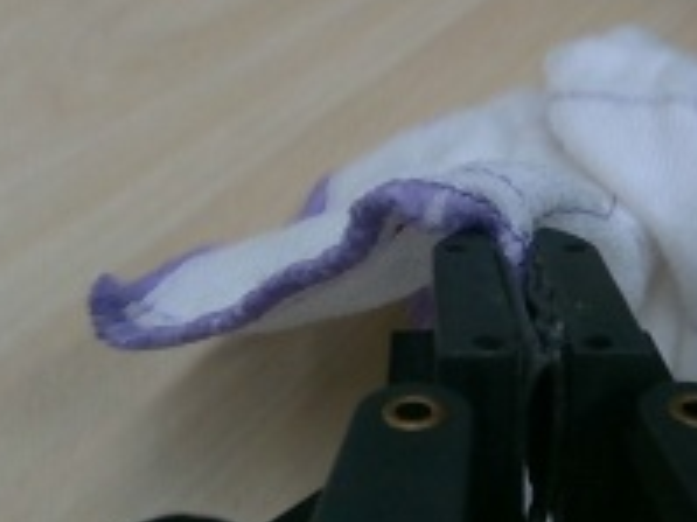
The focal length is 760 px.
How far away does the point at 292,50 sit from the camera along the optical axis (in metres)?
0.234

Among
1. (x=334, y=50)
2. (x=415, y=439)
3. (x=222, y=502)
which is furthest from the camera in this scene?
(x=334, y=50)

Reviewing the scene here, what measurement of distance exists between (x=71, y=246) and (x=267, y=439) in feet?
0.229

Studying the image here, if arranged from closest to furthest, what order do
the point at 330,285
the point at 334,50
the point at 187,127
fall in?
the point at 330,285
the point at 187,127
the point at 334,50

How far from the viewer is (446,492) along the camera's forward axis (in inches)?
2.37

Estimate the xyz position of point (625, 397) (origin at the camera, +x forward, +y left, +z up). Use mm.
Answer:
(74, -28, -14)

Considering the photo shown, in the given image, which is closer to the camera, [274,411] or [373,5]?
[274,411]

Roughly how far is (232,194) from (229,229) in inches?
0.45

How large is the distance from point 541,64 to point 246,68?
0.090m

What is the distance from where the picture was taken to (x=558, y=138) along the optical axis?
0.162 m

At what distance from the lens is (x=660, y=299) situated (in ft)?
0.462

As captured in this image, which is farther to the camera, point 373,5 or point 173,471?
point 373,5

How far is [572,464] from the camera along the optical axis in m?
0.076

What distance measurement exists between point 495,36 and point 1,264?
0.155m

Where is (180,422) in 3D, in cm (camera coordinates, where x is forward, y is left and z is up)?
(16.3, 3.4, -3.3)

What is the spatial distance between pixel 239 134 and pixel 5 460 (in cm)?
9.8

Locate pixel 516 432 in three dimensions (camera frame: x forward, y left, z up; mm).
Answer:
(76, -17, -17)

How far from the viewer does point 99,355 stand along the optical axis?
17.3cm

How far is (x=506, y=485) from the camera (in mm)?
76

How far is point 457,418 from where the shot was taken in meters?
0.069

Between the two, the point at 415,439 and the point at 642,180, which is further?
the point at 642,180

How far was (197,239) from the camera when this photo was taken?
0.628ft
